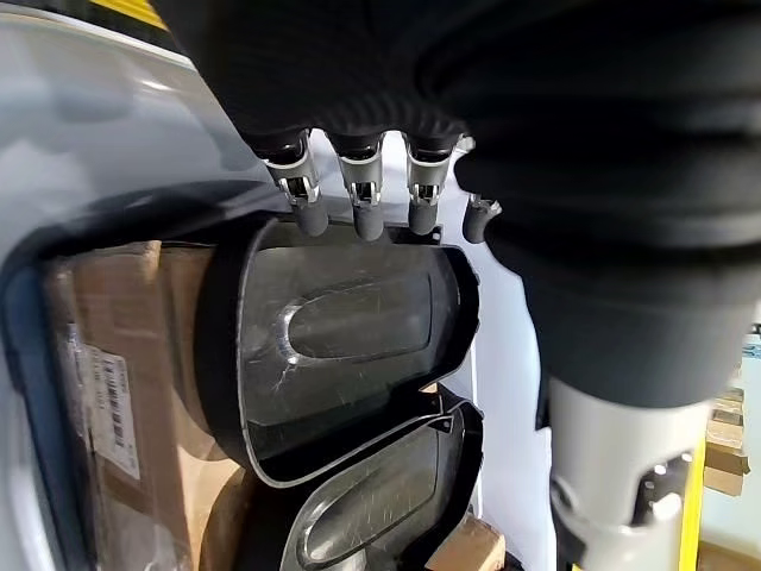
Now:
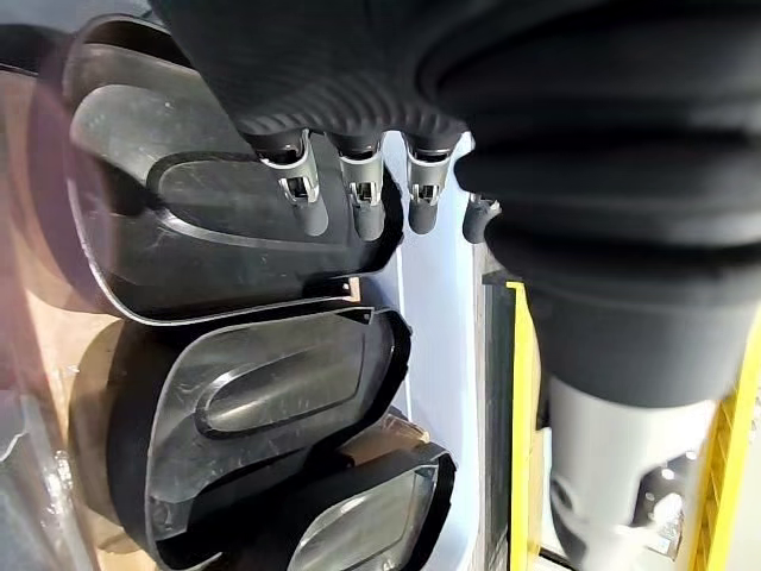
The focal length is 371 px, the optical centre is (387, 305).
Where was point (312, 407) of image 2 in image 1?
[395, 517]
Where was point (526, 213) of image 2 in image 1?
on the gripper
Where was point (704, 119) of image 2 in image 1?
on the gripper
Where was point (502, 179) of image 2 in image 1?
on the gripper
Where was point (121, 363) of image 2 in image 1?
[244, 500]
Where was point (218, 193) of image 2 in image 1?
[329, 323]
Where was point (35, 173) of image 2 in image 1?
[200, 350]
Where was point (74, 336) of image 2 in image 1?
[210, 480]
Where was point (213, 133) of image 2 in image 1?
[329, 272]
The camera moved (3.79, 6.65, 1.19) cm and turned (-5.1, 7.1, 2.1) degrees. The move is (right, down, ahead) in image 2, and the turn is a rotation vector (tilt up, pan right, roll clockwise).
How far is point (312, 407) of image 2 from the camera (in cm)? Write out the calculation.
Match in image 1: (395, 517)
Lens distortion: small
With the camera's turn undone = (395, 517) rotated by (5.1, -7.1, -2.1) degrees = (356, 476)
Shift in y = 476 - 407 = 69 px
Pixels from centre = 476 - 305 = 171 px
Depth = (focal length × move down - pixels from centre × move ahead) / shift = (371 × 6.65 - 171 × 1.19) / 69 = (2467.15 - 203.49) / 69 = 2263.66 / 69 = 32.8 cm
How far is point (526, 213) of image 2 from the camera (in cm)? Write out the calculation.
Match in image 1: it moves with the camera, so can't triangulate
Depth ≈ 5.9 cm
